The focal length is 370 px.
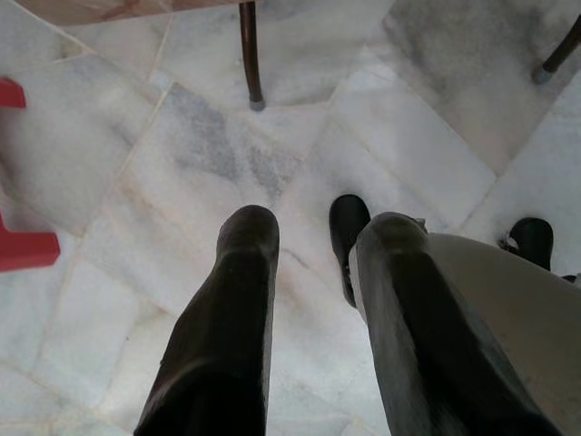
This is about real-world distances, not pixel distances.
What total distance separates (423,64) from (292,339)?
1.729 ft

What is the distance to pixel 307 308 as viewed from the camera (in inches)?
25.89

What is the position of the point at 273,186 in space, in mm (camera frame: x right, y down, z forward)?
(-32, -59, 643)

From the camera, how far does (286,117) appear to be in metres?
0.632

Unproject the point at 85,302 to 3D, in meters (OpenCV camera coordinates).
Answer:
(-0.384, 0.153, 0.683)

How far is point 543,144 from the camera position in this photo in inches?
24.20

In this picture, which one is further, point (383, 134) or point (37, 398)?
point (37, 398)

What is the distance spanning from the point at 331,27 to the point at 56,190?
56.7 cm

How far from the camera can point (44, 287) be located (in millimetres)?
687

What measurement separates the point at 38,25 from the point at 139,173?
1.020 ft

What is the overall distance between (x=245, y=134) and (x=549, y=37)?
0.531m

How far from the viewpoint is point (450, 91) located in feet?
2.020

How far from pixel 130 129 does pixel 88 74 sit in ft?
0.397

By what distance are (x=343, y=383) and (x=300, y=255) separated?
0.247 meters

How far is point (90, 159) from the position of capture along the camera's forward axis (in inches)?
25.94

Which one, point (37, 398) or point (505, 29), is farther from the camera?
point (37, 398)

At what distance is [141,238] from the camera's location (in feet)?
2.182

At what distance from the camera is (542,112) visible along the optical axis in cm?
61.1

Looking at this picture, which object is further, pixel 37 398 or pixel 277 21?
pixel 37 398

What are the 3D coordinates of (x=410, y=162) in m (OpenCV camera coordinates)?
(0.202, -0.100, 0.627)

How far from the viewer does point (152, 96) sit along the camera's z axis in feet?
2.108
